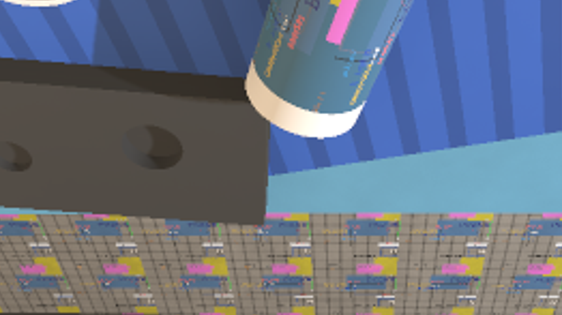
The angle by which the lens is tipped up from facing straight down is 44°.
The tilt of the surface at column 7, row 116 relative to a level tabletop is 0°.
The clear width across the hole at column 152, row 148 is 33 millimeters.
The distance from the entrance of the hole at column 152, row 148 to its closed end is 10 millimeters.
